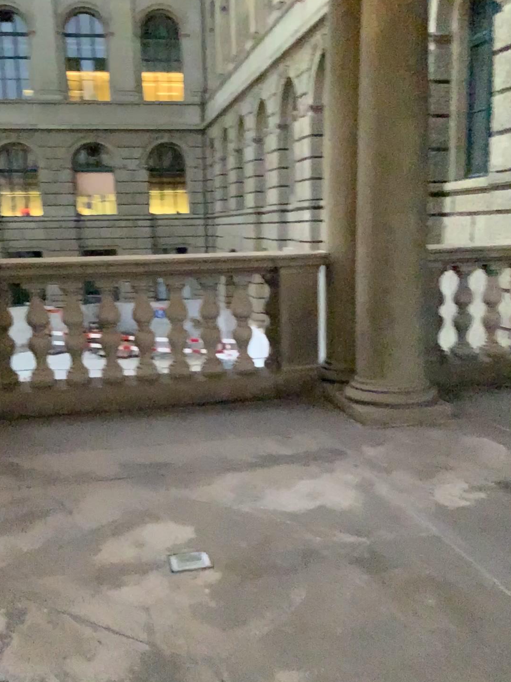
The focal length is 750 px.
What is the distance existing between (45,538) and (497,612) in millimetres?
1708

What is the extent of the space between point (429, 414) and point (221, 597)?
8.17 feet

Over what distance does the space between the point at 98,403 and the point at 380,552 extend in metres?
2.60

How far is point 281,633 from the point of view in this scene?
2.19 m

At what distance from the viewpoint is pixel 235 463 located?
384 cm

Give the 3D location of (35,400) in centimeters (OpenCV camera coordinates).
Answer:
(-140, 38, 473)

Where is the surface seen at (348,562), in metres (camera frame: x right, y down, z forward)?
(0.34, 0.80, 2.67)

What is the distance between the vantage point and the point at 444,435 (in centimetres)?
420

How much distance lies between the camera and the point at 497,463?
3.73 m

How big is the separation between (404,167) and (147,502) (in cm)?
237

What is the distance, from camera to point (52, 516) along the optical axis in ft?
10.4

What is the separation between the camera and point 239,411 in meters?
4.85

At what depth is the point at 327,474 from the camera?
3.64 metres

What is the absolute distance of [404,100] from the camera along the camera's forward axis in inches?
167

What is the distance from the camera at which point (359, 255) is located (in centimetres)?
451

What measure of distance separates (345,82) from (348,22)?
370 mm

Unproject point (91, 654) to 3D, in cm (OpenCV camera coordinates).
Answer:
(-47, 89, 209)
